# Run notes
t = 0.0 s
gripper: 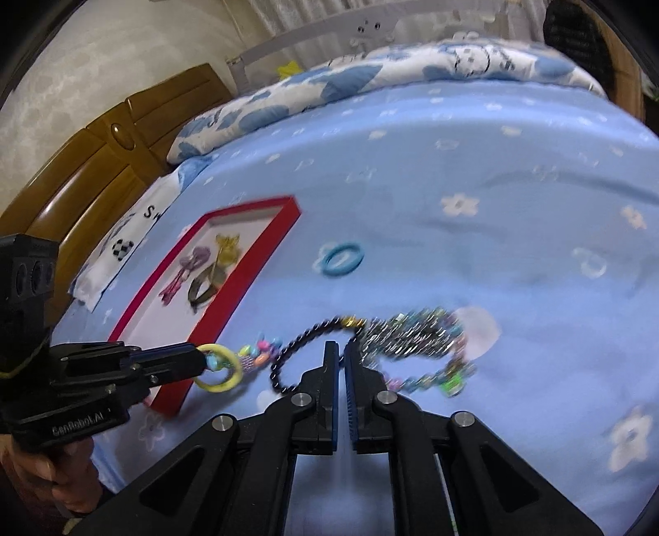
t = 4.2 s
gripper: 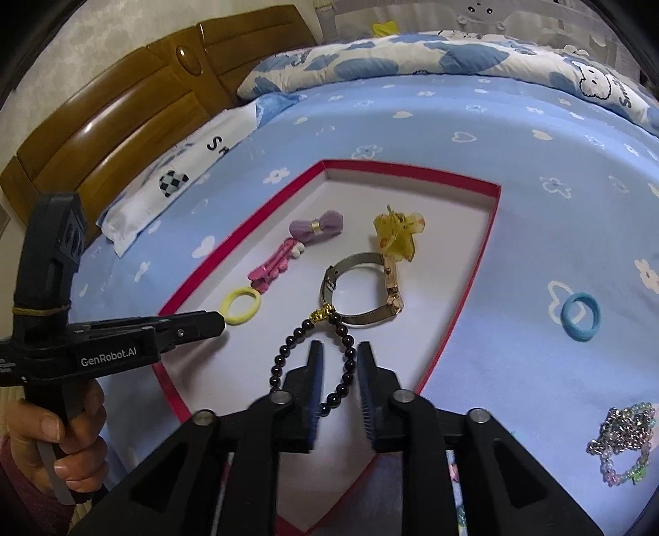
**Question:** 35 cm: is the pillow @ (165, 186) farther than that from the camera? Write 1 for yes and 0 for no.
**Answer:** 1

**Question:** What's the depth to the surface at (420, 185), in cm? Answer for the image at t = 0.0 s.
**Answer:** 26.1 cm

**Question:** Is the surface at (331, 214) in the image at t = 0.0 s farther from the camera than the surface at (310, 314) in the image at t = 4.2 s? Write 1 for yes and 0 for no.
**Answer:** 1

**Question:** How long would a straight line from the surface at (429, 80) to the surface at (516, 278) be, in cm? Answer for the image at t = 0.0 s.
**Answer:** 82.6 cm

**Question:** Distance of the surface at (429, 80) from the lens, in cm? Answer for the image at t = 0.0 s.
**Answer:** 60.1 cm

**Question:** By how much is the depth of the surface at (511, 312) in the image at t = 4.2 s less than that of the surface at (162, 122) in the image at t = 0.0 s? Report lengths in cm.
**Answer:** 74.0 cm

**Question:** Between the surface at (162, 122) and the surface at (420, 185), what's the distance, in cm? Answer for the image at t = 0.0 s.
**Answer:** 135.9 cm

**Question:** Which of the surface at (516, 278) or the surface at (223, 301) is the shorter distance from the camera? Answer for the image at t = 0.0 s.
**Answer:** The surface at (516, 278)

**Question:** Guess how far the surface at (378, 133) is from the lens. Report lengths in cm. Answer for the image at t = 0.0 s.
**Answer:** 40.0 cm

